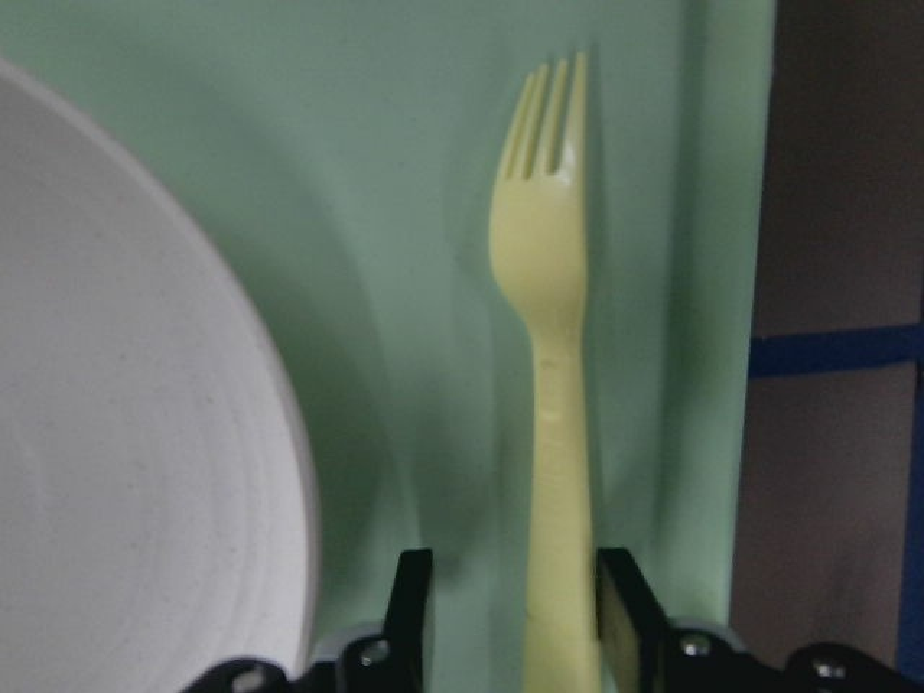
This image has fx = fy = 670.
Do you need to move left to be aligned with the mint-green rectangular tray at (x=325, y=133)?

yes

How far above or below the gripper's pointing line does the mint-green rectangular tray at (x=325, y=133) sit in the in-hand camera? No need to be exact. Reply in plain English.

In the gripper's frame, the mint-green rectangular tray at (x=325, y=133) sits relative to its pointing line, up or down, at 10cm up.

